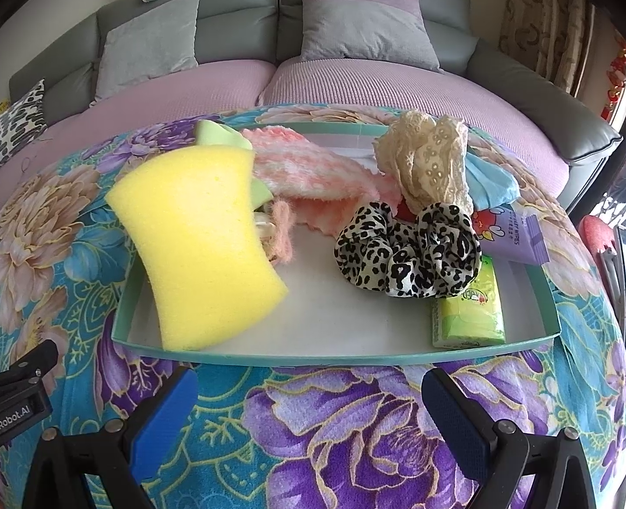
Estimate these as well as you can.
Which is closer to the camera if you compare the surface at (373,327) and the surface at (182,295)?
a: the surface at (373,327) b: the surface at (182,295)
b

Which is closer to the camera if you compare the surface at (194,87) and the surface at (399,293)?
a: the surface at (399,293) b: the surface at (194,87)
a

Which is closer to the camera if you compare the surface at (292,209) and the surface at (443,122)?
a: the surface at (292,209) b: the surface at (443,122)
b

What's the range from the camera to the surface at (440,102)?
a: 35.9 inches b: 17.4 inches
b

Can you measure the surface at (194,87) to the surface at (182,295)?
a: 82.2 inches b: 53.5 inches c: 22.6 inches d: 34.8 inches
c

